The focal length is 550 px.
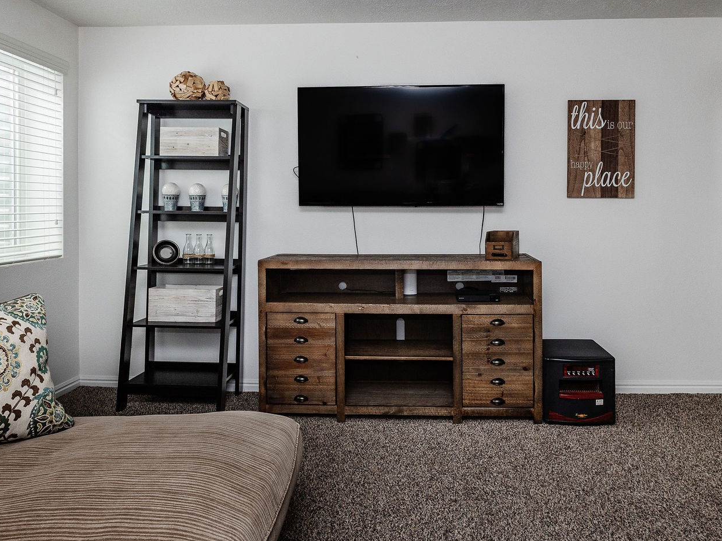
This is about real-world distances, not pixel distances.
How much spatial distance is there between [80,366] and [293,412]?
1.60 meters

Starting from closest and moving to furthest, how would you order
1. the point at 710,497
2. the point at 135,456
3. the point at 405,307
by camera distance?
the point at 135,456, the point at 710,497, the point at 405,307

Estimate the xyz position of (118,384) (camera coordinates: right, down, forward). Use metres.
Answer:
(-1.43, 0.67, 3.41)

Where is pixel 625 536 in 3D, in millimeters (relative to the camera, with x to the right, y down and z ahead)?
(920, 914, 1928)

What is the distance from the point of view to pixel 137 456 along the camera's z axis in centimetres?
159

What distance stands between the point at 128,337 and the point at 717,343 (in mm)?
3573

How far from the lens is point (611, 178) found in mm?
3285

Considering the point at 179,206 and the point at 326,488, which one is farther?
the point at 179,206

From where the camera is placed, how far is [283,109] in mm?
3445

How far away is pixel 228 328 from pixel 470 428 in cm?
151

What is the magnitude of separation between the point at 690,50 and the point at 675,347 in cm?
184

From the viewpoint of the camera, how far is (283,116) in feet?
11.3

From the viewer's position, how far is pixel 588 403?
2887 mm

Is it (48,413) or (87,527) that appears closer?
(87,527)

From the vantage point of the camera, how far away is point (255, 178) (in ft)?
11.5

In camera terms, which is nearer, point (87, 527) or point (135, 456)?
point (87, 527)

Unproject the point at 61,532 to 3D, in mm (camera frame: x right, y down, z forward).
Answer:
(-640, 557, 1266)

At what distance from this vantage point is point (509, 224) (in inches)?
133

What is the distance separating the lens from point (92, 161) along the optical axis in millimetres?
3611

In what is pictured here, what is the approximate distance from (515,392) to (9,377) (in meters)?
2.28

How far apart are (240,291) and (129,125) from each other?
51.3 inches

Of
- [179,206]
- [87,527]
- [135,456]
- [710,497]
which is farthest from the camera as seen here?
[179,206]

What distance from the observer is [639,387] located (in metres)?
3.41
